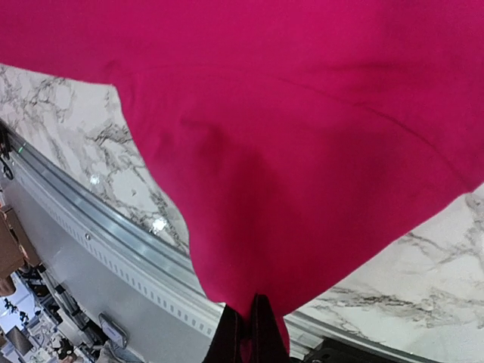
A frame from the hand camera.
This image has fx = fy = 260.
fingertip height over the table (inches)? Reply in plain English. The drop is 2.8 inches.
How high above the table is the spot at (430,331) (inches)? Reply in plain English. Its height is 0.0 inches.
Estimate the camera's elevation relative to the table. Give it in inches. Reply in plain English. It's 4.9 inches up.
